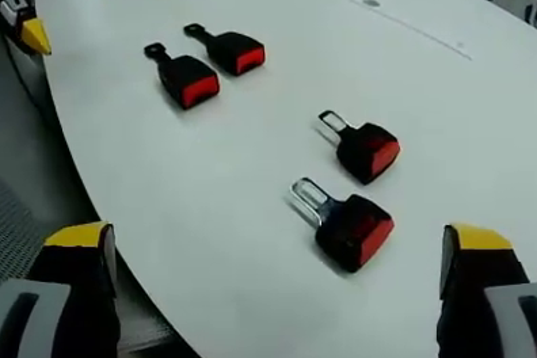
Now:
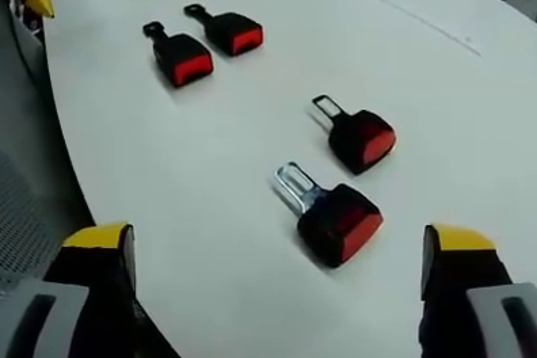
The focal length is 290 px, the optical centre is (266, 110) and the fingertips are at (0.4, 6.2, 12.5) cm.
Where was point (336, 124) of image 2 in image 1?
[344, 138]
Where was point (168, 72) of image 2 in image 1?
[176, 95]
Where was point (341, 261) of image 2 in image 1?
[358, 265]
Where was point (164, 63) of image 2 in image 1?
[171, 85]
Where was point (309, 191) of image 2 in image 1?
[324, 204]
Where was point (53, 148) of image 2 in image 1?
[62, 172]
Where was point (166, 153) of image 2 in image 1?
[180, 176]
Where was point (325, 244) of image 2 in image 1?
[344, 252]
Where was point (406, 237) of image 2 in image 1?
[416, 240]
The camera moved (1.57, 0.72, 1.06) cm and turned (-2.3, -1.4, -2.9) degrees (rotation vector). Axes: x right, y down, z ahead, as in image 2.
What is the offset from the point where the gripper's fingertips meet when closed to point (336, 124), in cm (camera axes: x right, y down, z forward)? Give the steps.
Match in image 1: (344, 138)
Lens distortion: small
Corrected for the turn = (344, 138) rotated by (2.3, 1.4, 2.9) degrees = (350, 131)
Shift in x = 350 - 336 = 14 px
Pixels from centre = 350 - 266 = 84 px
Depth = (focal length · move right - pixels from centre · move ahead) / shift = (290 · 1.57 - 84 · 1.06) / 14 = (455.3 - 89.04) / 14 = 366.26 / 14 = 26.2 cm
Right of the camera ≈ 6.5 cm
Down from the camera ≈ 1.2 cm
Offset = (right, down, depth) - fingertips = (6.5, 1.2, 26.2) - (0.4, 6.2, 12.5) = (6.1, -5.0, 13.7) cm
Would the fingertips close on that exact spot? no
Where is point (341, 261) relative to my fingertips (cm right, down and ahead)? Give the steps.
Match in image 1: (358, 265)
Lens distortion: too large to triangulate
Depth by eye ≈ 18.1 cm
Right of the camera ≈ 5.3 cm
Down from the camera ≈ 10.7 cm
Offset = (right, down, depth) - fingertips = (5.3, 10.7, 18.1) - (0.4, 6.2, 12.5) = (4.9, 4.5, 5.6) cm
Would the fingertips close on that exact spot? no
